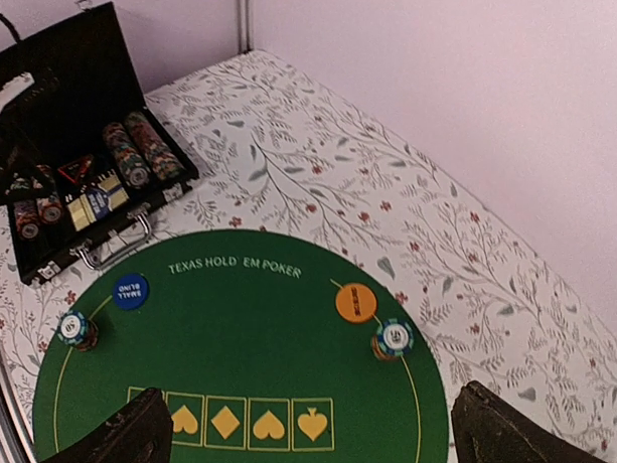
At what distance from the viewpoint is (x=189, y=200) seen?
46.6 centimetres

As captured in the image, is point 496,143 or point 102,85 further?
point 102,85

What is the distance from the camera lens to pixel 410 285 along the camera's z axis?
0.42 meters

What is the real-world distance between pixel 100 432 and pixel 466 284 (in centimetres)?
44.6

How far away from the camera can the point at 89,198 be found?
0.42 metres

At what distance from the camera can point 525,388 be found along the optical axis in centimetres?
34.3

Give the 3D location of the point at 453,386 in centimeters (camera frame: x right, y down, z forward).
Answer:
(16.8, 17.9, 34.6)

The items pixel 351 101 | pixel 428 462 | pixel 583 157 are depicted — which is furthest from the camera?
pixel 351 101

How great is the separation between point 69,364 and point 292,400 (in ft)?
0.88

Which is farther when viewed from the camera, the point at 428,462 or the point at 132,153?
the point at 132,153

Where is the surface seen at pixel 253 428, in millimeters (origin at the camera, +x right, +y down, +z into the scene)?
(-57, 202, 309)

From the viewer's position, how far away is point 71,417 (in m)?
0.28

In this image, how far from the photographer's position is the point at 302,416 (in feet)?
1.05

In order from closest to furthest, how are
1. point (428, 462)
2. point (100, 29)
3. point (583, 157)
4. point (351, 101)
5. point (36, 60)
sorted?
point (428, 462) → point (583, 157) → point (36, 60) → point (100, 29) → point (351, 101)

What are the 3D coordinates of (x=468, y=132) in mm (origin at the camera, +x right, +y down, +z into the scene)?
(238, -148, 458)

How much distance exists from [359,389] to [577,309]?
0.37 metres

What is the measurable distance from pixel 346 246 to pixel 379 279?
0.06m

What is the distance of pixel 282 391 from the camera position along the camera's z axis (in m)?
0.33

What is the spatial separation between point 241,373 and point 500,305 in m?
0.34

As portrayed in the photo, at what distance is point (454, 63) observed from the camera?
41.3 cm

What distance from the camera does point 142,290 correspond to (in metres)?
0.38

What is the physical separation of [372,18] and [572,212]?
41.9 cm

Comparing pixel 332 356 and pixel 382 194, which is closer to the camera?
pixel 332 356
